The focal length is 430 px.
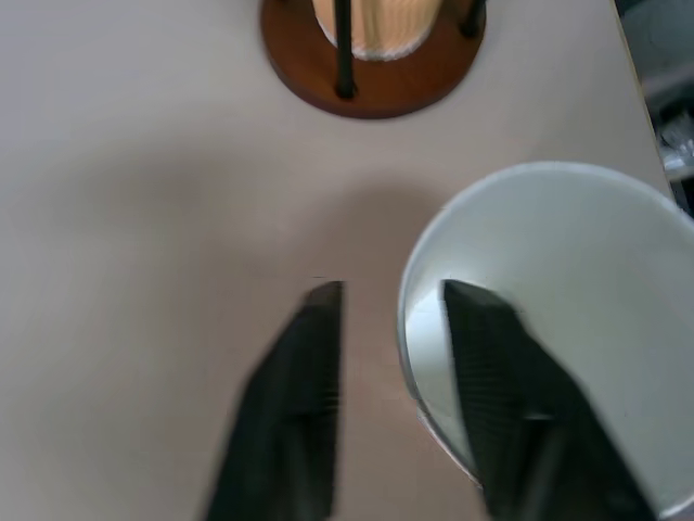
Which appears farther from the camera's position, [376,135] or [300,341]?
[376,135]

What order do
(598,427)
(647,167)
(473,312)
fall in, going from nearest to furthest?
(598,427)
(473,312)
(647,167)

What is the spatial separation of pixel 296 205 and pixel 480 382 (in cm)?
12.7

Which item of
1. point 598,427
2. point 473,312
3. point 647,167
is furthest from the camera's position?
point 647,167

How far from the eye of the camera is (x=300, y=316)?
8.3cm

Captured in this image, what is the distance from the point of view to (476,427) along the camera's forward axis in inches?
2.95

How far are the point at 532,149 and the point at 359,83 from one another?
0.274ft

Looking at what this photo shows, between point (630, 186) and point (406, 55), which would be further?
point (406, 55)

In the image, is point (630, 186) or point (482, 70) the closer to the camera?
point (630, 186)

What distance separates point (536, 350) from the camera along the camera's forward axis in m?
0.069

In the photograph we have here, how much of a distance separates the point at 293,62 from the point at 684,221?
0.164m

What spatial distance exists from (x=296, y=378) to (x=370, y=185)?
13.2cm

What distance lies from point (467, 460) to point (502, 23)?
206 millimetres

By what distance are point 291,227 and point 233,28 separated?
0.357ft

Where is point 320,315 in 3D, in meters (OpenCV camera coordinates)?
(-0.005, 0.010, 0.083)

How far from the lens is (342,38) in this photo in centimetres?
15.7

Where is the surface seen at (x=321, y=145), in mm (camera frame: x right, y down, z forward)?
(-12, -52, 192)

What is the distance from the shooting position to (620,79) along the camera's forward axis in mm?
199

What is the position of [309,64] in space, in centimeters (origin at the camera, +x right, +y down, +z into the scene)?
(-1.7, -9.0, 19.2)

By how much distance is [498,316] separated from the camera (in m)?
0.077

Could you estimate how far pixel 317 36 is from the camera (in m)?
0.195

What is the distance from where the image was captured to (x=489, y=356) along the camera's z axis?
0.238 feet

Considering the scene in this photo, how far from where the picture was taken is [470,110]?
19.6cm
